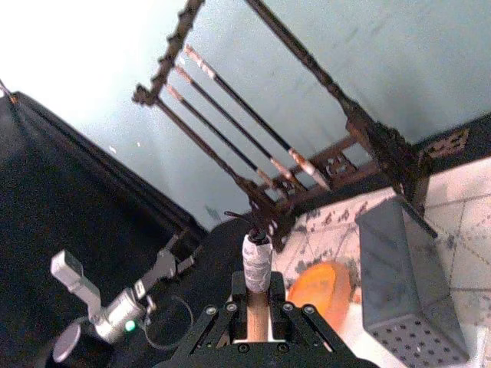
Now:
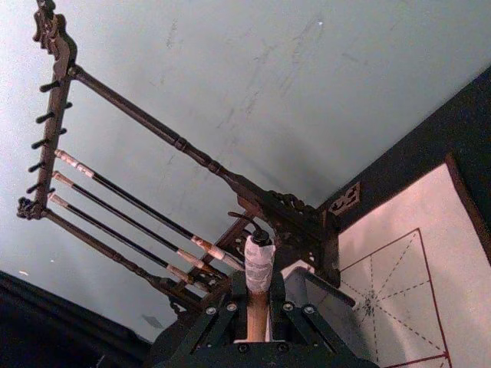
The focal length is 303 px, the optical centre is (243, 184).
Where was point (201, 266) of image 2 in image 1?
[288, 176]
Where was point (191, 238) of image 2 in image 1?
[288, 149]
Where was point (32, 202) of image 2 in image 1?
[148, 90]
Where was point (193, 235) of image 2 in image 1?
[291, 148]
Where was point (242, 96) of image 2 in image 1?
[371, 16]
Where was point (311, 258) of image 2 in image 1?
[401, 190]
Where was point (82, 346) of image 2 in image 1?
[153, 219]
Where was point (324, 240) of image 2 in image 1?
[416, 177]
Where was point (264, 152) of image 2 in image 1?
[373, 81]
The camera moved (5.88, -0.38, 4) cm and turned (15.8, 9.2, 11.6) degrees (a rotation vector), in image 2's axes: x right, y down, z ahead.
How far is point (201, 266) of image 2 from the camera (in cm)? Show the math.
In image 1: (288, 176)
Lens distortion: small
Without the rotation = (288, 176) rotated by (-15.8, -9.2, -11.6) degrees = (246, 256)
Disparity in x = 246 - 201 = 45 px
Pixels from centre = 246 - 243 = 3 px
Depth = (focal length × move right - pixels from centre × move ahead) / disparity = (303 × 5.88 - 3 × 4) / 45 = (1781.64 - 12) / 45 = 1769.64 / 45 = 39.3 cm
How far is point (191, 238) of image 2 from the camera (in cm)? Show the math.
In image 1: (288, 149)
Lens distortion: small
Without the rotation = (288, 149) rotated by (-15.8, -9.2, -11.6) degrees = (240, 229)
Disparity in x = 240 - 191 = 49 px
Pixels from centre = 240 - 243 = -3 px
Depth = (focal length × move right - pixels from centre × move ahead) / disparity = (303 × 5.88 - (-3) × 4) / 49 = (1781.64 - (-12)) / 49 = 1793.64 / 49 = 36.6 cm
